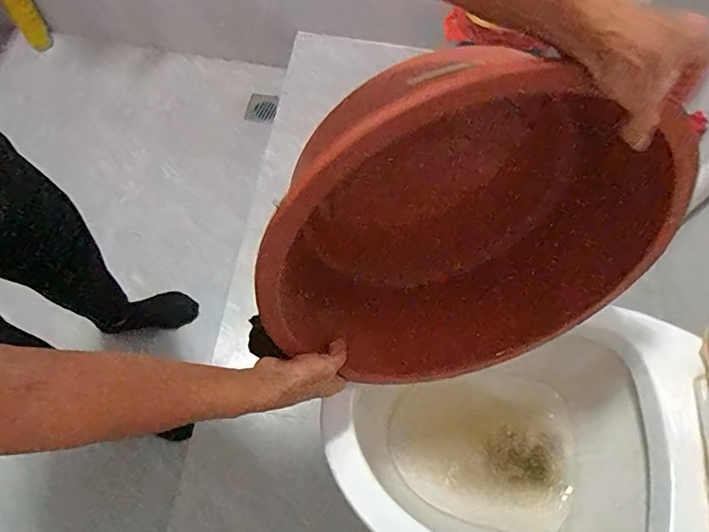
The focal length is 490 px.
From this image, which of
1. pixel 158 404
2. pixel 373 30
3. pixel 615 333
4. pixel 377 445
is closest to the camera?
pixel 158 404

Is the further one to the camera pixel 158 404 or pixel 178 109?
pixel 178 109

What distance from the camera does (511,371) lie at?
2.523ft

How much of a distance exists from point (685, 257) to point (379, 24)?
926 millimetres

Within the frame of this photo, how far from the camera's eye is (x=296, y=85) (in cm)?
139.0

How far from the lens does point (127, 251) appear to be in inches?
47.65

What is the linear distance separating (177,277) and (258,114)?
53.2cm

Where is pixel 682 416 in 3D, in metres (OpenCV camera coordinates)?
(0.392, 0.180, 0.590)

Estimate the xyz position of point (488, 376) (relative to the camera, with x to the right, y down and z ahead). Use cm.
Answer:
(20.9, 17.2, 76.8)

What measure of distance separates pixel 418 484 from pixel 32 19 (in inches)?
62.18

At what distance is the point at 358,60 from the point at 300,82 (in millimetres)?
175

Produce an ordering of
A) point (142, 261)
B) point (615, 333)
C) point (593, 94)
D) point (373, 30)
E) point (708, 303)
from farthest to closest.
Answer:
point (373, 30)
point (142, 261)
point (708, 303)
point (615, 333)
point (593, 94)

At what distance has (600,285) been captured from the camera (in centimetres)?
50.7

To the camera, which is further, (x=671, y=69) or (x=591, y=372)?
(x=591, y=372)

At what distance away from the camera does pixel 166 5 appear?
1427mm

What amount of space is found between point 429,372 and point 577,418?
0.322 meters

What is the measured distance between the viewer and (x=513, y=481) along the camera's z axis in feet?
2.361

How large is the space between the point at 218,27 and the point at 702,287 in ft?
4.595

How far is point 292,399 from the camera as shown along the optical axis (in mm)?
466

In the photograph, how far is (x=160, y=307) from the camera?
1.133 meters

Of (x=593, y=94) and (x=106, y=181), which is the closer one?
(x=593, y=94)

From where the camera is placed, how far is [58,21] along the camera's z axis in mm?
1415

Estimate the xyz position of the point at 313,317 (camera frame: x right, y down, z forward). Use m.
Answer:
(-0.040, 0.050, 0.479)
